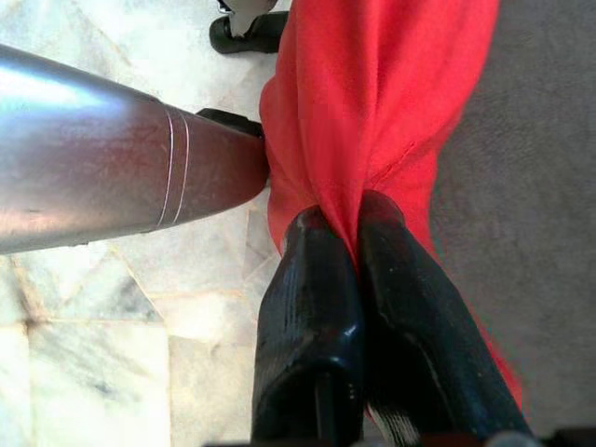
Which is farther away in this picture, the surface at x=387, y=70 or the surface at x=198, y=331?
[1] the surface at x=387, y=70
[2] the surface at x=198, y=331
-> 2
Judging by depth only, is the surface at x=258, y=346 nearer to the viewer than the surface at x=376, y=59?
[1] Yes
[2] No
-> 1
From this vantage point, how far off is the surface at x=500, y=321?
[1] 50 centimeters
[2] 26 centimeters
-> 2
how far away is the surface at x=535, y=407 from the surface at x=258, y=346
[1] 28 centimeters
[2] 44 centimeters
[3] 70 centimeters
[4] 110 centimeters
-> 1
